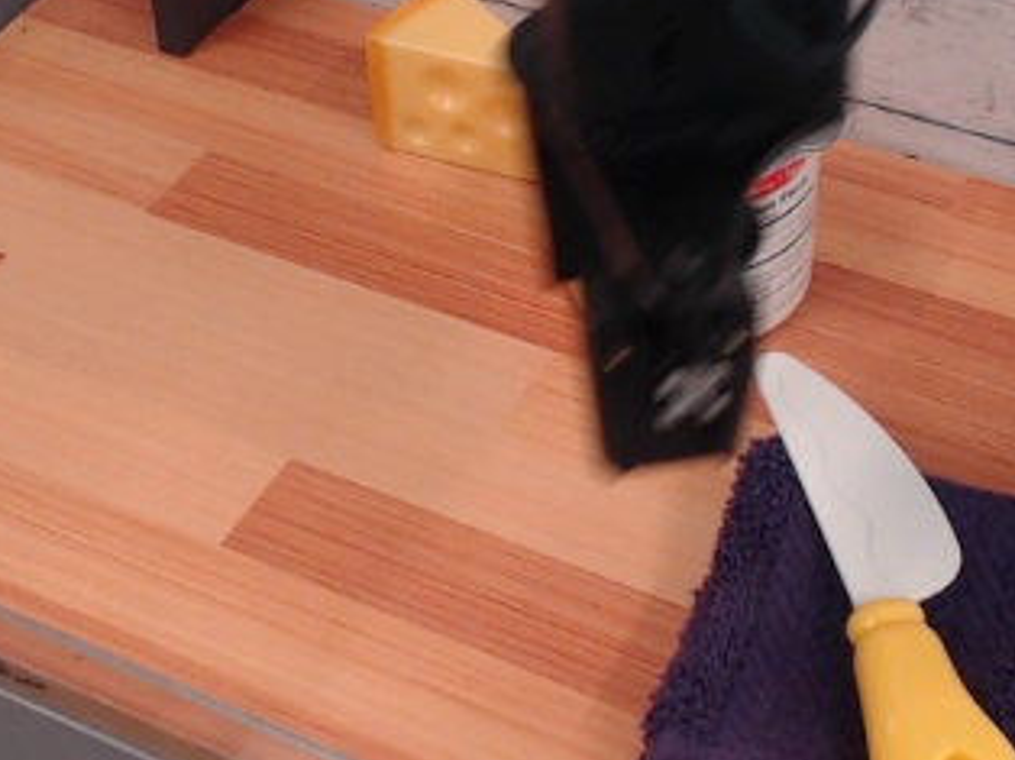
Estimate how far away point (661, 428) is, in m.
0.351
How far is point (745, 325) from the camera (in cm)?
32.3
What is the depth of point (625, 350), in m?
0.322
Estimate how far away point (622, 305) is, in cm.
31.8
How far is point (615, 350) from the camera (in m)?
0.321
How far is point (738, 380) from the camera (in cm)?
33.2
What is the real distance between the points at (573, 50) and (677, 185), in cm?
2.7
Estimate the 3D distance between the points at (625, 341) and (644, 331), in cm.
0.4
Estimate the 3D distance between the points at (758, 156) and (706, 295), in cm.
3.1
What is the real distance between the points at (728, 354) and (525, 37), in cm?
8.1
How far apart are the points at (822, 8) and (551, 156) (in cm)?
8.0
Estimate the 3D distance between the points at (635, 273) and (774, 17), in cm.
4.6
